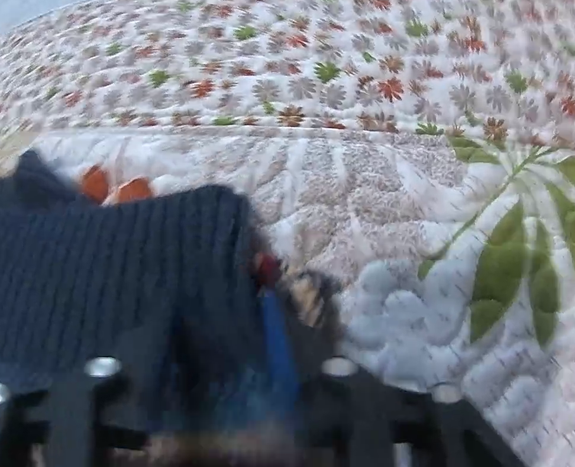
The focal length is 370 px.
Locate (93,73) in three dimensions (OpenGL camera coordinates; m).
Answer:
(-0.136, 0.116, -0.215)

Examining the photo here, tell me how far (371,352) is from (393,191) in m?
0.07

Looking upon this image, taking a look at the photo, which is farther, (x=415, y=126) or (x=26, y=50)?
(x=26, y=50)

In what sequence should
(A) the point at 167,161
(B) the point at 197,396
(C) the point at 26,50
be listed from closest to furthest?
(B) the point at 197,396
(A) the point at 167,161
(C) the point at 26,50

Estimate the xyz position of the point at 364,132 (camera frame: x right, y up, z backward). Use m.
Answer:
(0.037, 0.046, -0.164)

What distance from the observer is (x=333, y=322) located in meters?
0.14

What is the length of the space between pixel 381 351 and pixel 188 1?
254 mm

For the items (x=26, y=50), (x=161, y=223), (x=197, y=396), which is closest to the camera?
(x=197, y=396)

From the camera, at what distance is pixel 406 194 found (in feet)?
0.49

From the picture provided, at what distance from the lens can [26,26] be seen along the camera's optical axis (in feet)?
0.91

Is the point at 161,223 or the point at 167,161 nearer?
the point at 161,223

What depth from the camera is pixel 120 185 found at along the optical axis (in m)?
0.18

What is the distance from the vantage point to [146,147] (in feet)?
0.61

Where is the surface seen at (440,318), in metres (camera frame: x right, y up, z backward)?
(0.062, -0.034, -0.133)

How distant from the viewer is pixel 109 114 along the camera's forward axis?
199mm

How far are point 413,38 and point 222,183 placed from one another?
13.3 cm

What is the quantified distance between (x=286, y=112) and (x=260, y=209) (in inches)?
2.08

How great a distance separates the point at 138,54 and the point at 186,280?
0.17 meters

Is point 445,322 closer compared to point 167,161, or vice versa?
point 445,322

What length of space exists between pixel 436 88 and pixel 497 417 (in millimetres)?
150

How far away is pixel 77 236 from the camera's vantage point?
15.3 centimetres

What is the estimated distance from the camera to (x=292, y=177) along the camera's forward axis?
0.16 m

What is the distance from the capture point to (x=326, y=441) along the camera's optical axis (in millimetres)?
69
